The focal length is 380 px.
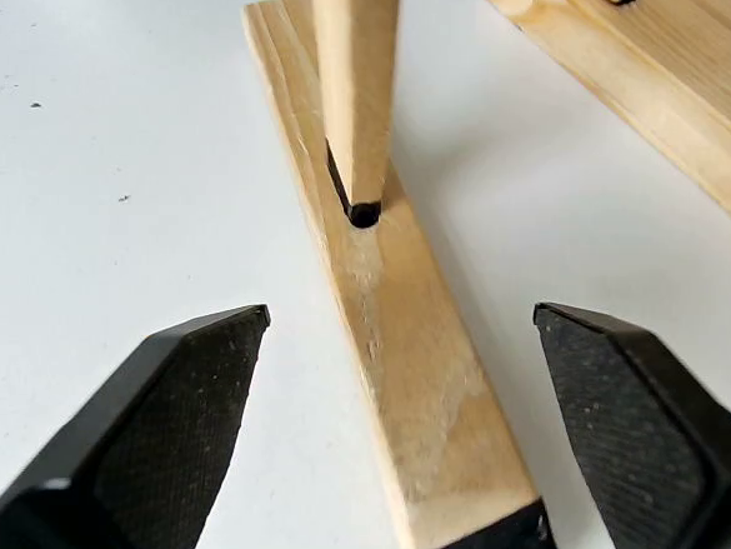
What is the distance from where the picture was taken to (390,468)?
0.322 feet

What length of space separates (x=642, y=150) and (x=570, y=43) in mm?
64

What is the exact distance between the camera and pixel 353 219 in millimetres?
126

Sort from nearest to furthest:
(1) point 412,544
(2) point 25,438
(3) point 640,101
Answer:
1. (1) point 412,544
2. (2) point 25,438
3. (3) point 640,101

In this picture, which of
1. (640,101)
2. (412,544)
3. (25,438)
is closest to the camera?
(412,544)

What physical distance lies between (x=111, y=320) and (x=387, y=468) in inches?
4.35

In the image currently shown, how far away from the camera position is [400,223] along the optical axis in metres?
0.131

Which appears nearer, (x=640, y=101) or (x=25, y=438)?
(x=25, y=438)

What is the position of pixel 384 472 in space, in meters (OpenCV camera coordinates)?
(0.005, 0.053, 0.100)

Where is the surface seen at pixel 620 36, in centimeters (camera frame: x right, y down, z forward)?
(11.5, -10.7, 16.8)

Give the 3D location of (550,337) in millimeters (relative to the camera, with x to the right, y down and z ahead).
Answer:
(44, 15, 86)

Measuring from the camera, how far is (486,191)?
0.541 feet

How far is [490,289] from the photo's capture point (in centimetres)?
14.0

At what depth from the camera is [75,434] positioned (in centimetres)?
5.4

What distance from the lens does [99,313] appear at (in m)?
0.142

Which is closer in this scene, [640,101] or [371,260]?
[371,260]

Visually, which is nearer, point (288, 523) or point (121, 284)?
point (288, 523)

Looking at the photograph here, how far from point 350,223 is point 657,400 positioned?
0.098 m

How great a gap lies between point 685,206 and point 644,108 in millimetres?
49

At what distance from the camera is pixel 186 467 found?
0.066m

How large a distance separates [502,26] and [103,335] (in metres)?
0.253

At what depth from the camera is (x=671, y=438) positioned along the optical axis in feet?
0.168

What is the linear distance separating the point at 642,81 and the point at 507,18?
9.7 centimetres
